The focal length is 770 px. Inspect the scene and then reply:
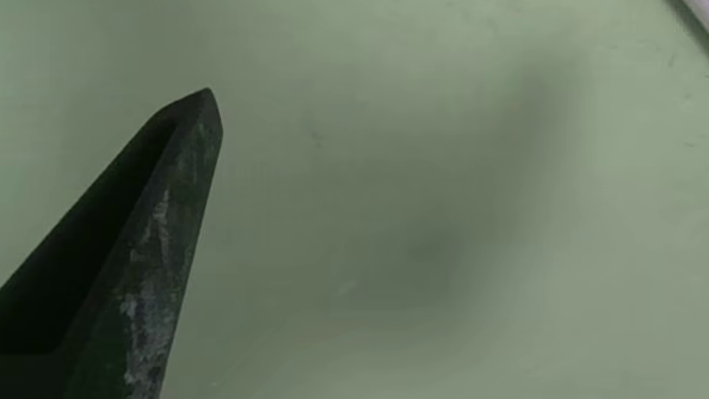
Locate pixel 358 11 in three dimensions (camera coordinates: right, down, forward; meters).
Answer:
(0.001, -0.051, 0.207)

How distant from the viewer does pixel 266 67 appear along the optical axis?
21.2cm

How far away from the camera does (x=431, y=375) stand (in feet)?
0.681

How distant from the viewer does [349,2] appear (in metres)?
0.208

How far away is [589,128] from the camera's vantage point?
0.199 m

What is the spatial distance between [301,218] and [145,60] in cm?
6.1

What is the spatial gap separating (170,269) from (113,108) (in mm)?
127

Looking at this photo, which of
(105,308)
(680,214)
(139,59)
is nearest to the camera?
(105,308)

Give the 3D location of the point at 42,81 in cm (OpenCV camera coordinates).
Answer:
(-8.6, -3.3, 22.2)

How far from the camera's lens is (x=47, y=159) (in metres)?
0.222

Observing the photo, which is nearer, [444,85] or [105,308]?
[105,308]

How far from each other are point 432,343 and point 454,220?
0.033 meters

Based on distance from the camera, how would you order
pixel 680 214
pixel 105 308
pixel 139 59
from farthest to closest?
1. pixel 139 59
2. pixel 680 214
3. pixel 105 308

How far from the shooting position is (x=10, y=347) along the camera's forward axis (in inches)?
3.20

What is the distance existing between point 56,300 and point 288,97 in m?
0.132

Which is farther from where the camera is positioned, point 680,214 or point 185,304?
point 185,304

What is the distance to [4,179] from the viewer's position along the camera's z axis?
22.4cm

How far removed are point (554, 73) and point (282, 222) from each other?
0.083 m

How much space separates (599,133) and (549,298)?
0.150 feet

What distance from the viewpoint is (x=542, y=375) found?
0.666 feet

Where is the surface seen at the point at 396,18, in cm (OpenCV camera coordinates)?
(1.2, -4.9, 20.6)

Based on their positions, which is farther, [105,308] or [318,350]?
[318,350]

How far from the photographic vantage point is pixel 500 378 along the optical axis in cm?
20.5
